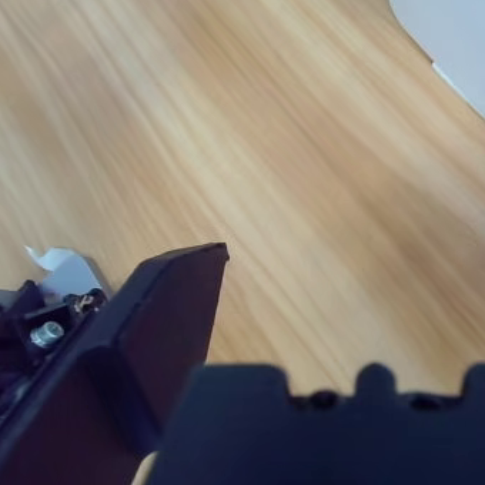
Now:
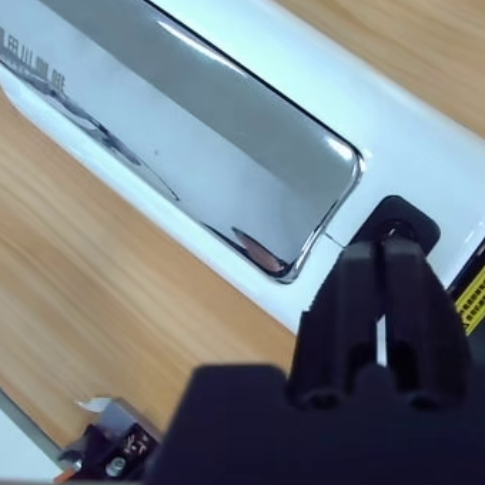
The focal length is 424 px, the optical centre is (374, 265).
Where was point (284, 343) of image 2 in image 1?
[355, 220]
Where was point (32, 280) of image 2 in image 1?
[39, 88]
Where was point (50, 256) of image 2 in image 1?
[77, 63]
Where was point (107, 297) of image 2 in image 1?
[130, 122]
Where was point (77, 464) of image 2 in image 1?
out of view
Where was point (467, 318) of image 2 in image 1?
out of view
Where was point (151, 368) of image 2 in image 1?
[151, 224]
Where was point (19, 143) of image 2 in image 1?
out of view
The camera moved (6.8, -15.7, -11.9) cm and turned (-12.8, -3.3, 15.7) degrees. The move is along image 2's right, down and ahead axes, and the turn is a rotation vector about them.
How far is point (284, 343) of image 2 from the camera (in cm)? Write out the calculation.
Match in image 1: (355, 220)
Lens distortion: small
With the camera's turn undone = (355, 220) rotated by (12.8, 3.3, -15.7) degrees = (354, 125)
Shift in y = 125 - 343 = -218 px
Pixels from centre = 125 - 265 = -140 px
Depth = (focal length * move down - pixels from centre * move ahead) / shift = (424 * (-15.7) - (-140) * (-11.9)) / (-218) = (-6656.8 - 1666) / (-218) = -8322.8 / (-218) = 38.2 cm
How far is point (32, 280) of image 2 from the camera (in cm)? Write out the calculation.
Match in image 1: (39, 88)
Lens distortion: small
With the camera's turn undone = (39, 88) rotated by (12.8, 3.3, -15.7) degrees = (-3, 82)
Shift in y = 82 - 280 = -198 px
Pixels from centre = 82 - 265 = -183 px
Depth = (focal length * move down - pixels from centre * move ahead) / shift = (424 * (-15.7) - (-183) * (-11.9)) / (-198) = (-6656.8 - 2177.7) / (-198) = -8834.5 / (-198) = 44.6 cm
